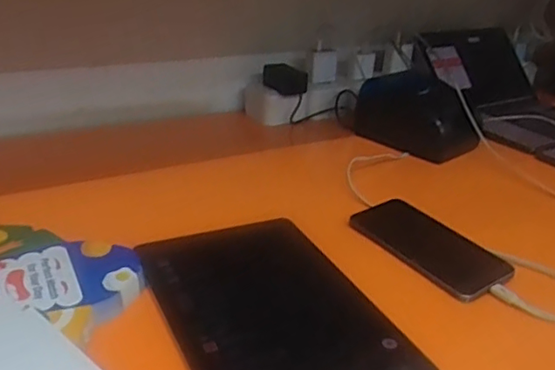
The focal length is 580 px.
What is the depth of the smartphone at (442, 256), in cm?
58.4
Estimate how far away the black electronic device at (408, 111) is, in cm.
85.8
